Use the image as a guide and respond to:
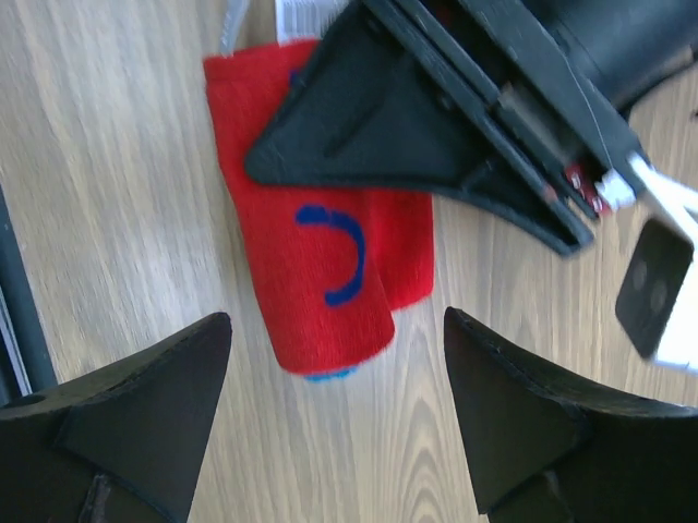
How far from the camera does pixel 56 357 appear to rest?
0.671 ft

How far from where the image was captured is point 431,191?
14.5 centimetres

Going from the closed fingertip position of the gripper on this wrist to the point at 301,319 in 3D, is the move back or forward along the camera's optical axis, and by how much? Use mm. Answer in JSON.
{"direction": "forward", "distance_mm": 33}

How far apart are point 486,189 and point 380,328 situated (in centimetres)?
8.2

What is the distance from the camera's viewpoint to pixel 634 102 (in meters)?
0.134

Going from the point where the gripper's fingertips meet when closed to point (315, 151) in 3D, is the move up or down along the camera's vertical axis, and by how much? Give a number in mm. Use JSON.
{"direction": "up", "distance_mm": 60}

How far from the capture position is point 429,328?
0.240 metres

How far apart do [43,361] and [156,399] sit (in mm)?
153

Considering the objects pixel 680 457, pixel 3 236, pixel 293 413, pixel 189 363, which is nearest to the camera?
pixel 680 457

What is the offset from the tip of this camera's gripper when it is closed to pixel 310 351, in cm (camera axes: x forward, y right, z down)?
(3.6, -1.2, 1.8)

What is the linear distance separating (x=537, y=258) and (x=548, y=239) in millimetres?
120

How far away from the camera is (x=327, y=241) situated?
0.573ft

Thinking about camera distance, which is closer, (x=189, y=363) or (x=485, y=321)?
(x=189, y=363)

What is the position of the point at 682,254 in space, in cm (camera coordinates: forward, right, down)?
(13.1, 10.2, -0.3)

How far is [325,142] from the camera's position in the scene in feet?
0.501

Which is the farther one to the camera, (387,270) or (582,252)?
(582,252)

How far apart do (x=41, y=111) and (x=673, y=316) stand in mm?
249

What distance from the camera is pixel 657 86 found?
0.438 feet

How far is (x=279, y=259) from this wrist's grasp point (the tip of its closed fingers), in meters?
0.042

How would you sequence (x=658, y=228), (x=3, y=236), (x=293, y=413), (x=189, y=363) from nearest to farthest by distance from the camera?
(x=189, y=363), (x=658, y=228), (x=3, y=236), (x=293, y=413)

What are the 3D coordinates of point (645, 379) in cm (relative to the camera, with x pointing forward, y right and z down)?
(28.1, 19.4, 7.6)

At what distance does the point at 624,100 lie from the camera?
12.6cm

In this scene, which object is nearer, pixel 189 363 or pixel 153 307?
pixel 189 363

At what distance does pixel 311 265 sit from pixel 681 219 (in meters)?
0.123

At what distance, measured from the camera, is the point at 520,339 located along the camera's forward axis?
254 mm

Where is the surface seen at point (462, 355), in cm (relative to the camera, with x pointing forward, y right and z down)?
(12.5, 3.2, 2.6)

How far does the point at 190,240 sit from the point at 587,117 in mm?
168
